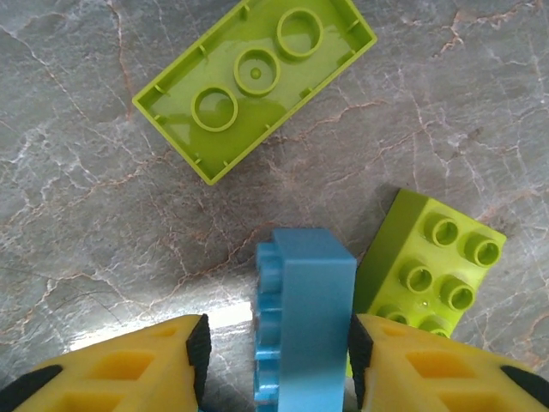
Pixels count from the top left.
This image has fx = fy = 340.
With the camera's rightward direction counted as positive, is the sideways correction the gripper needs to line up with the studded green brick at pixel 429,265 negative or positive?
positive
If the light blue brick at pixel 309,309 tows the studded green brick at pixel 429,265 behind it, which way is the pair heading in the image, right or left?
left
